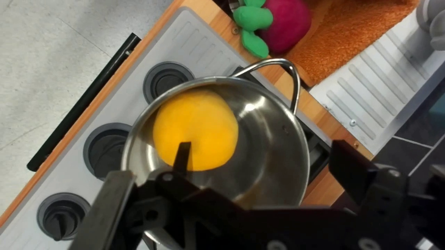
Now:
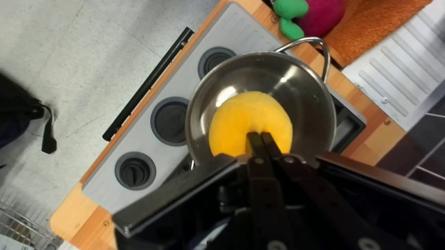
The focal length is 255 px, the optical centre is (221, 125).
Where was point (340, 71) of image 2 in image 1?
[307, 91]
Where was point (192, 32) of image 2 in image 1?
[139, 40]
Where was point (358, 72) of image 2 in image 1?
[326, 92]
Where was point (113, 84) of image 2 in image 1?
[56, 87]
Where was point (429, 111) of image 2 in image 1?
[395, 134]
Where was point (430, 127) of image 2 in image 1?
[397, 150]
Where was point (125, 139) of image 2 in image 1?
[51, 175]
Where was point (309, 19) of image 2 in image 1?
[274, 31]
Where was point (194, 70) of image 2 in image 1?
[139, 90]
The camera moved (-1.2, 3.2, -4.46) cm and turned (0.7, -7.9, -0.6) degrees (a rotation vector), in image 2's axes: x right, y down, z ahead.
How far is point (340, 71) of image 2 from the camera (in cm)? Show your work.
Same point in image 1: (307, 91)
Lens distortion: small
Corrected for the turn = (307, 91) rotated by (-0.7, 7.9, 0.6) degrees = (349, 93)
Parallax in y = 93 − 71 = 22 px
Pixels from centre = 93 − 125 = -32 px
Depth = (focal length × move down − pixels from centre × move ahead) ÷ parallax = (255 × 3.2 − (-32) × (-4.46)) ÷ 22 = (816 − 142.72) ÷ 22 = 673.28 ÷ 22 = 30.6 cm
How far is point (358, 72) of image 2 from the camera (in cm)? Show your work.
Same point in image 1: (326, 92)
Lens distortion: small
Corrected for the turn = (326, 92) rotated by (-0.7, 7.9, 0.6) degrees = (370, 94)
Parallax in y = 94 − 72 = 22 px
Pixels from centre = 94 − 125 = -31 px
Depth = (focal length × move down − pixels from centre × move ahead) ÷ parallax = (255 × 3.2 − (-31) × (-4.46)) ÷ 22 = (816 − 138.26) ÷ 22 = 677.74 ÷ 22 = 30.8 cm
